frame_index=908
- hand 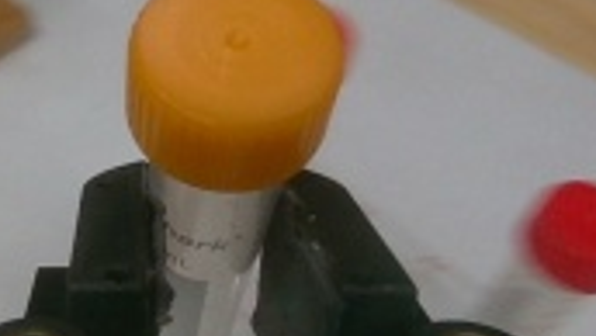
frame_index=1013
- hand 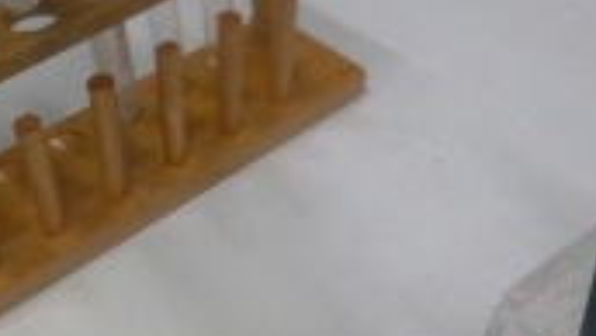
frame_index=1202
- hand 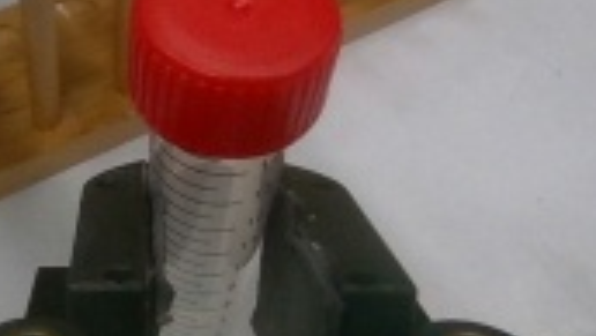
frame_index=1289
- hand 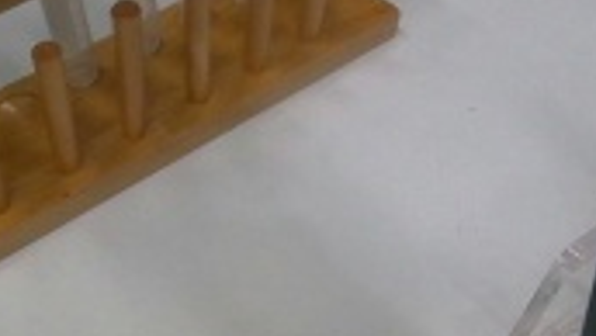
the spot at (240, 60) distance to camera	0.318 metres
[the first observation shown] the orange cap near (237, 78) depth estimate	0.057 metres
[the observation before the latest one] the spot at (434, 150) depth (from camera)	0.279 metres
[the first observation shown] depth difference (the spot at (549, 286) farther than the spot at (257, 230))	0.072 metres
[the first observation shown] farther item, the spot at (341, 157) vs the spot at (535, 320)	The spot at (341, 157)
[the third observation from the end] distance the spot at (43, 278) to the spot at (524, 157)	0.210 metres
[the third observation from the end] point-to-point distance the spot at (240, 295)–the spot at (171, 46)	0.097 metres
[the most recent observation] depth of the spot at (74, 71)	0.292 metres
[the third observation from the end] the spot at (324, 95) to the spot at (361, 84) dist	0.025 metres
